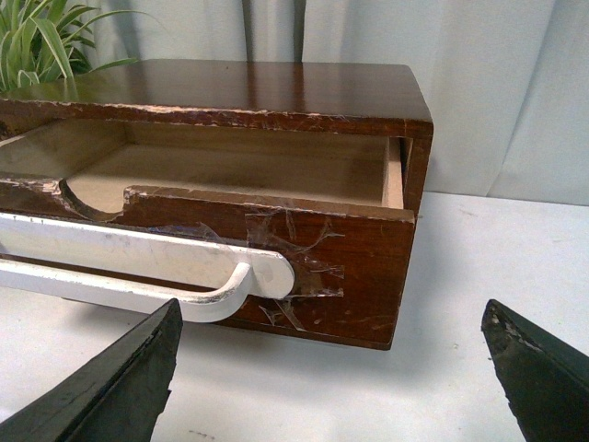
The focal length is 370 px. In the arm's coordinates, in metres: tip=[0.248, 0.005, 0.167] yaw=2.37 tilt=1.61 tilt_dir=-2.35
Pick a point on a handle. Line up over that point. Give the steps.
Handle: pixel (147, 266)
Where the gripper would land: below the image
Error right in the image ≈ -0.089 m
Error up in the image ≈ 0.085 m
Image right, in the arm's axes = (cos(yaw), sin(yaw)) = (cos(2.37), sin(2.37)) = (-0.717, 0.697)
Image up, in the arm's axes = (-sin(yaw), cos(yaw)) = (-0.697, -0.717)
Move = error right * image right + error up * image up = -0.089 * (-0.717, 0.697) + 0.085 * (-0.697, -0.717) = (0.005, -0.123) m
Target = tip + move = (0.248, 0.005) + (0.005, -0.123) = (0.253, -0.118) m
Distance to move = sqrt(0.005^2 + (-0.123)^2) = 0.123 m
Already lined up (within 0.02 m)? 0.123 >= 0.02, so no
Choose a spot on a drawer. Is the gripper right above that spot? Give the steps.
Drawer: pixel (360, 262)
Where the gripper would land: below the image
Error right in the image ≈ 0.022 m
Error up in the image ≈ 0.065 m
Image right, in the arm's axes = (cos(yaw), sin(yaw)) = (cos(2.37), sin(2.37)) = (-0.717, 0.697)
Image up, in the arm's axes = (-sin(yaw), cos(yaw)) = (-0.697, -0.717)
Move = error right * image right + error up * image up = 0.022 * (-0.717, 0.697) + 0.065 * (-0.697, -0.717) = (-0.061, -0.031) m
Target = tip + move = (0.248, 0.005) + (-0.061, -0.031) = (0.187, -0.026) m
Distance to move = sqrt((-0.061)^2 + (-0.031)^2) = 0.068 m
Lined up (within 0.02 m)? 0.068 >= 0.02, so no
